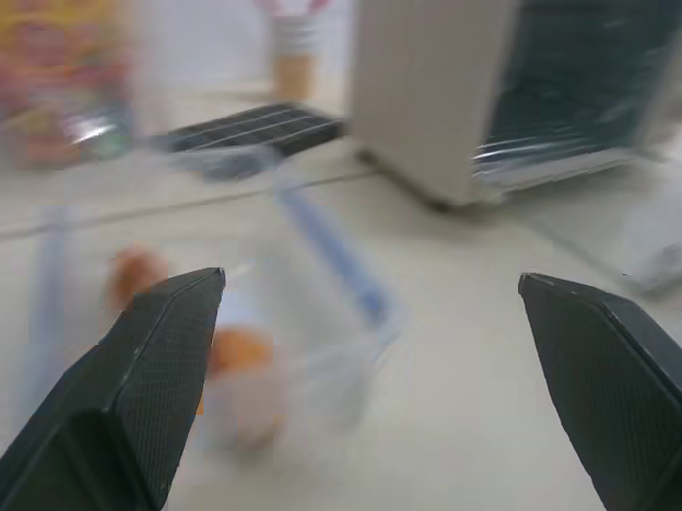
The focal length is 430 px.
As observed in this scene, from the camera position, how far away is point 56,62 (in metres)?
0.371

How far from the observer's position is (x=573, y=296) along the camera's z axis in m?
0.080

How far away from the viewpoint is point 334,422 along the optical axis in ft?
0.562

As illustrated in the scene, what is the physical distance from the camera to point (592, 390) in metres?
0.072

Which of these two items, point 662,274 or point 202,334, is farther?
point 662,274

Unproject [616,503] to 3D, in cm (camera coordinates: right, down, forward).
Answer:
(4.3, 3.9, 6.6)

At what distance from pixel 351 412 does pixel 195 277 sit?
0.359 ft

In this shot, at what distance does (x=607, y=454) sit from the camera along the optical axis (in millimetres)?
68

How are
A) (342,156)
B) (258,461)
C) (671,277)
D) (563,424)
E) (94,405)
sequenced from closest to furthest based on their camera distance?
(94,405) < (563,424) < (258,461) < (671,277) < (342,156)

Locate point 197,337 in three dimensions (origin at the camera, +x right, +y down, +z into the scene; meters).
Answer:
(-0.028, 0.016, 0.084)

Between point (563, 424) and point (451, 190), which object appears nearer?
point (563, 424)

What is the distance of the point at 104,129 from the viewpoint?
0.394 m

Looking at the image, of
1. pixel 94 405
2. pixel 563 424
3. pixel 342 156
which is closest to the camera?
pixel 94 405

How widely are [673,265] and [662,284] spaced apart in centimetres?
3.0

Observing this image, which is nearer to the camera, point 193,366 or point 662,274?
point 193,366

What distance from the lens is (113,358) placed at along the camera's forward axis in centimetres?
6.3

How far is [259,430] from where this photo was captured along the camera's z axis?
6.47 inches

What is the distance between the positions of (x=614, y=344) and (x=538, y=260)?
0.240 metres

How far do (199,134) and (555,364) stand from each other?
430mm

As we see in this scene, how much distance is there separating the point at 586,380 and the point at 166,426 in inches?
2.81

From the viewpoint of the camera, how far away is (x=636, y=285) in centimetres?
27.3

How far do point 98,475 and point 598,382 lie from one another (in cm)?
7.8

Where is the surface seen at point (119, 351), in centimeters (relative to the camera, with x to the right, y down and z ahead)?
(-3.3, 1.4, 6.4)
